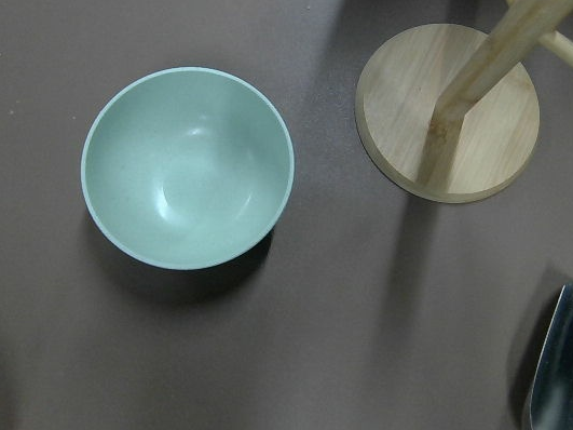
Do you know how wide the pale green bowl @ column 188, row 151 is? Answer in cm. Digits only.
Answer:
13.3
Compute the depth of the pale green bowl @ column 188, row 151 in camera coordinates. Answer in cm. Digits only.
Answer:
36.9
